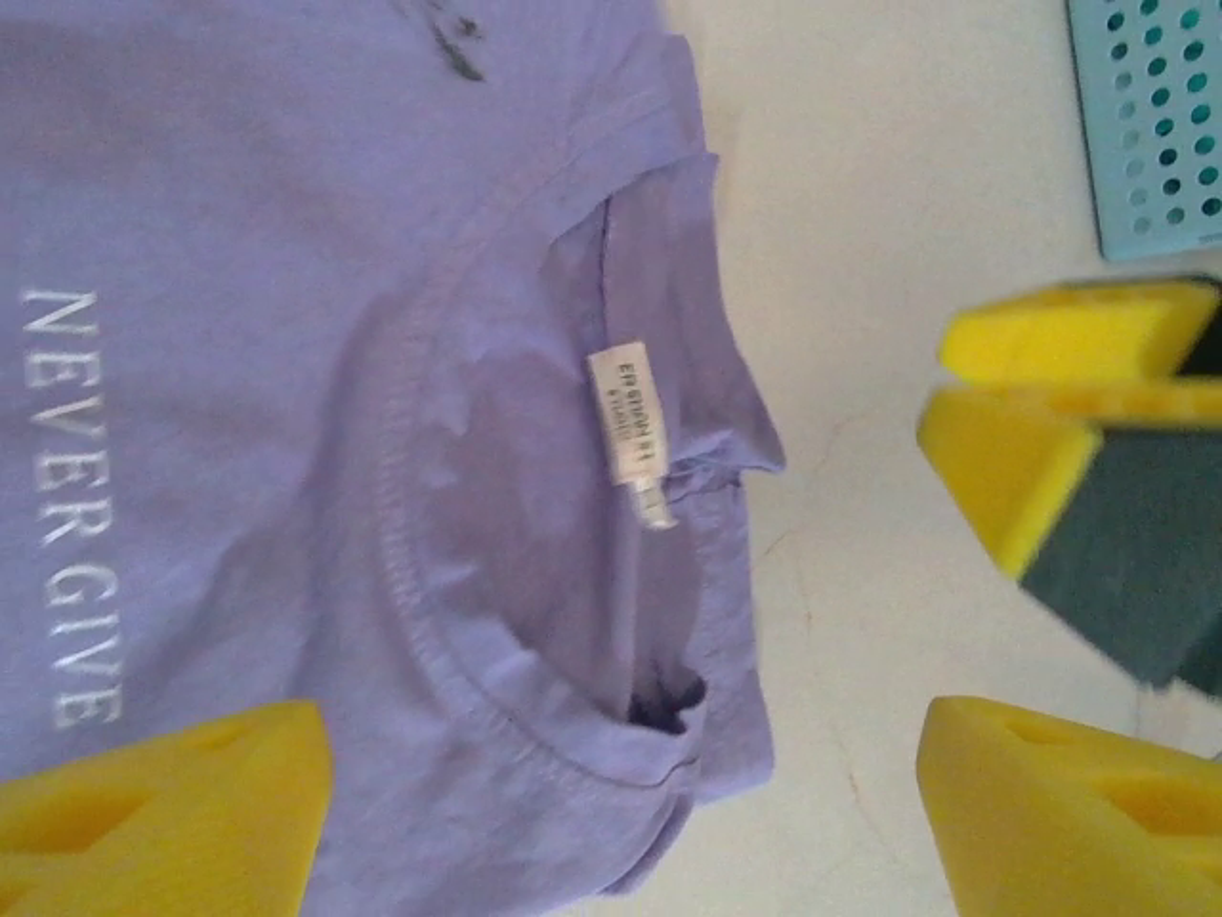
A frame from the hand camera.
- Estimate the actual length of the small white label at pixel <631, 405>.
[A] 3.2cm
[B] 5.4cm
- [B]
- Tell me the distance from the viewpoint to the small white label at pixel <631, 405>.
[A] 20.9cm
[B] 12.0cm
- [A]
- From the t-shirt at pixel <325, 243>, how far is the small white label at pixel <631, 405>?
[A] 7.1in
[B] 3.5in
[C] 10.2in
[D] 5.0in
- [B]
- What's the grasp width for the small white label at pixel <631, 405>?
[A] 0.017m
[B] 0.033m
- [A]
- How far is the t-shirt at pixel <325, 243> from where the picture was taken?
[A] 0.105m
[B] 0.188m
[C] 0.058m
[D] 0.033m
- [B]
